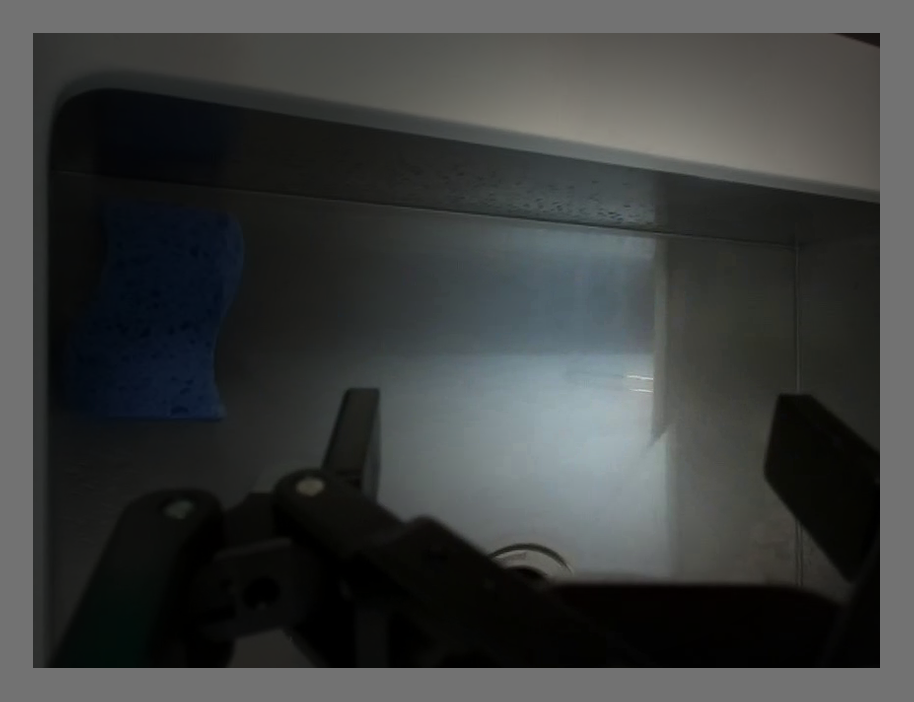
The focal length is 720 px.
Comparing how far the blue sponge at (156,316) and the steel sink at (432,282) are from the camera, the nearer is the blue sponge.
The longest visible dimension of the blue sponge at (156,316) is 11 cm.
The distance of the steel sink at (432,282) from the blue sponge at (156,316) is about 18 cm.
